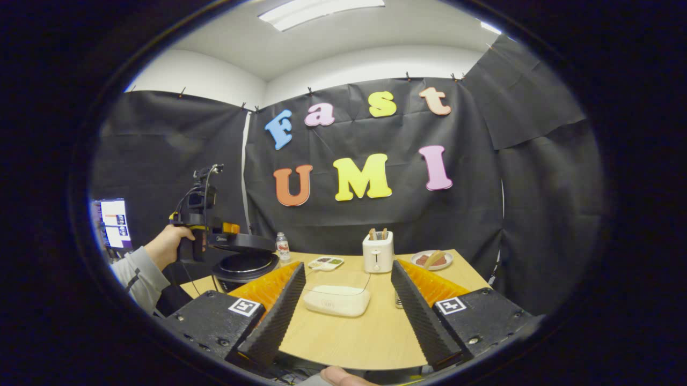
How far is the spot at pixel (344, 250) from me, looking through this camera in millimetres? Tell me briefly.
Around 1073 millimetres.
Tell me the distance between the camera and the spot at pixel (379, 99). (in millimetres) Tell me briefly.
Approximately 1081 millimetres.
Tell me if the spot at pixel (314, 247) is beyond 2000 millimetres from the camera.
no
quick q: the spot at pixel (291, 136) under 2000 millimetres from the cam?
yes
